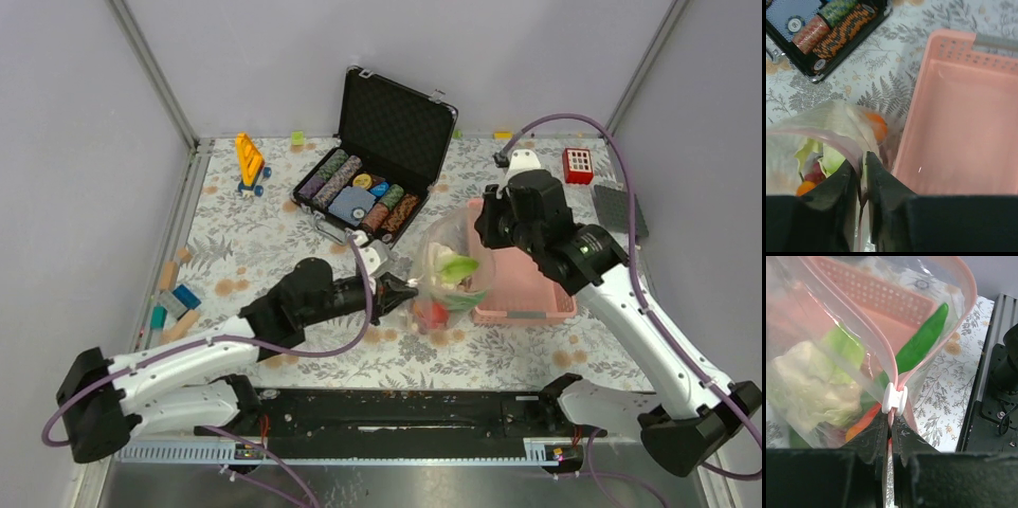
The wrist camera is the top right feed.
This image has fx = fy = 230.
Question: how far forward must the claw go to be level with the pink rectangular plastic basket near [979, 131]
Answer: about 6.4 inches

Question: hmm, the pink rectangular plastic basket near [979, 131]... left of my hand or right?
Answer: right

